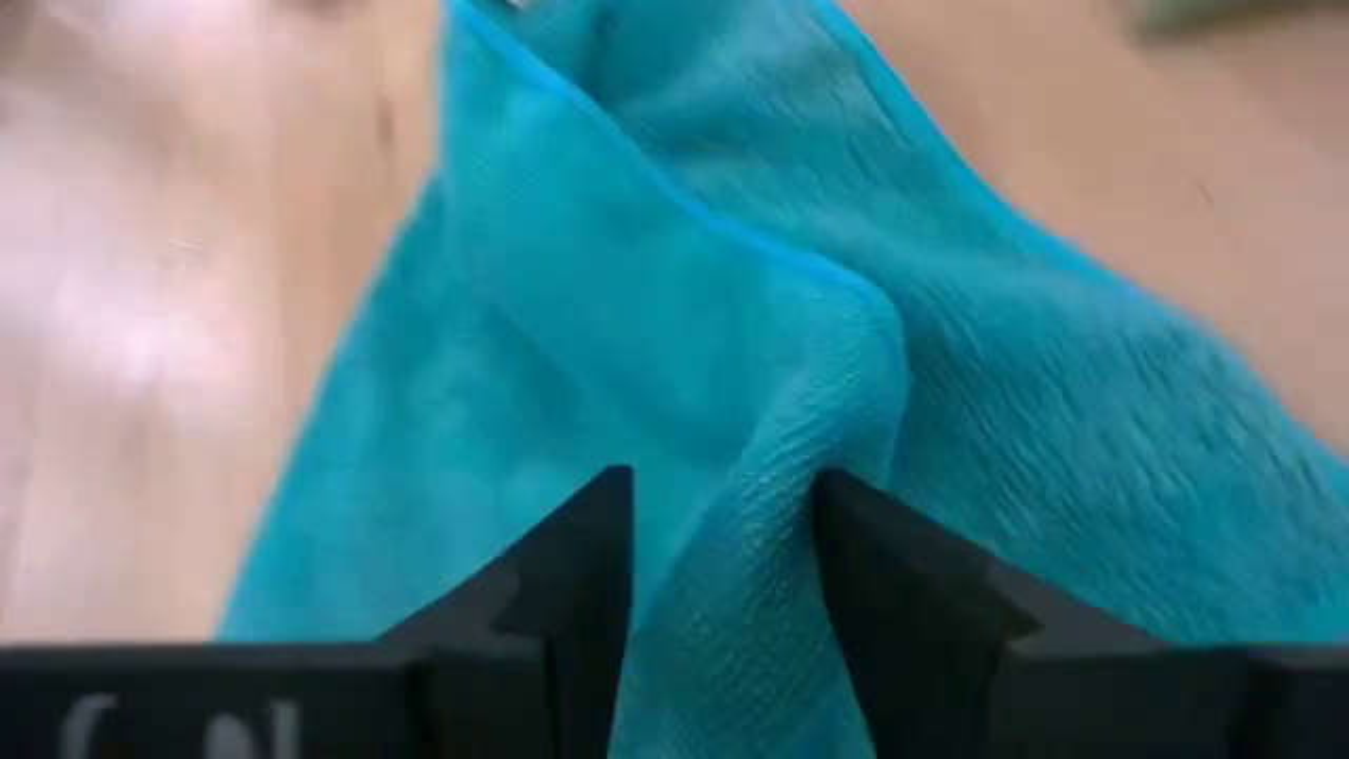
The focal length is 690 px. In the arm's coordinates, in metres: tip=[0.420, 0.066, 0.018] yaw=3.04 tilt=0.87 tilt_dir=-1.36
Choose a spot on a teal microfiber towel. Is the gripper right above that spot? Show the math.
Teal microfiber towel: pixel (713, 292)
Going straight down, the gripper lands at: (743, 496)
Offset right in the image ≈ -0.007 m
Offset up in the image ≈ 0.046 m
Image right, in the arm's axes = (cos(yaw), sin(yaw)) = (cos(3.04), sin(3.04)) = (-0.995, 0.101)
Image up, in the arm's axes = (-sin(yaw), cos(yaw)) = (-0.101, -0.995)
Move = offset right × image right + offset up × image up = -0.007 × (-0.995, 0.101) + 0.046 × (-0.101, -0.995) = (0.002, -0.046) m
New position = tip + move = (0.420, 0.066) + (0.002, -0.046) = (0.422, 0.020) m
Length of the move = √(0.002² + (-0.046)²) = 0.046 m
Lined up (within 0.02 m)? 0.046 ≥ 0.02, so no
